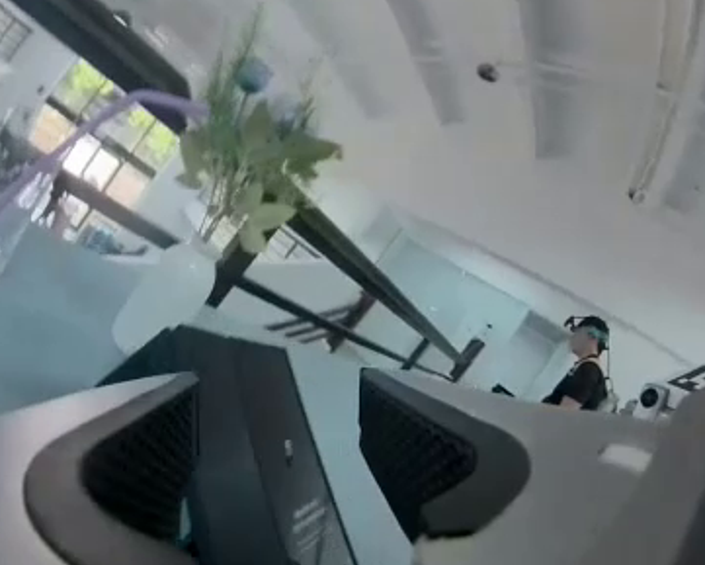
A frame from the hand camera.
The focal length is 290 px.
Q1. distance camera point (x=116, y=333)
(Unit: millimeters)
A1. The depth is 214 mm.

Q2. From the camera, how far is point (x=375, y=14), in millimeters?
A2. Close to 2622 mm.

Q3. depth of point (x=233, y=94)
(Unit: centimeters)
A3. Roughly 21.0 cm.

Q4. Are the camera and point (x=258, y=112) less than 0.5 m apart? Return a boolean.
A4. True

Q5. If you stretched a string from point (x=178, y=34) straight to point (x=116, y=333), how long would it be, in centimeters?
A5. I'd say 678.9 cm.

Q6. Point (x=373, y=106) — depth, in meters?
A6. 4.279 m, roughly.

